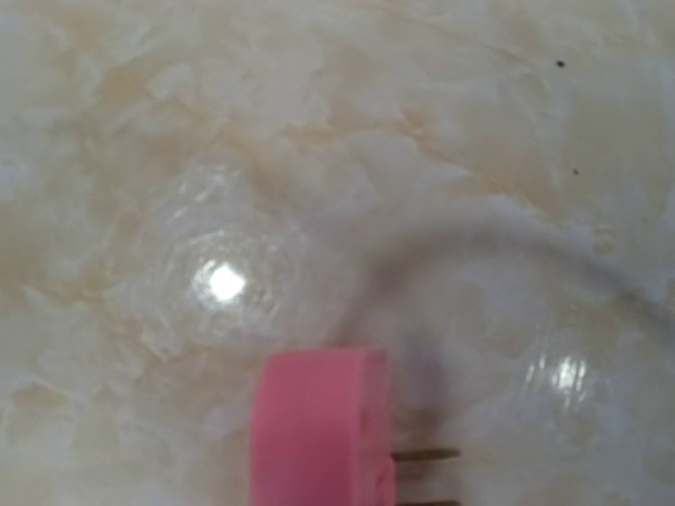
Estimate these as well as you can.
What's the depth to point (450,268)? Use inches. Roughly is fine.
Around 5 inches
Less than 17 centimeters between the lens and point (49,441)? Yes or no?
Yes
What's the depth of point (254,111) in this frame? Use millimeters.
Around 141 millimeters
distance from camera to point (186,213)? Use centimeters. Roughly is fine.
Around 14 centimeters
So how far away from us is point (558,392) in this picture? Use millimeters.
Around 134 millimeters
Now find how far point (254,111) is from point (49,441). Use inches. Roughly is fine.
Around 4 inches
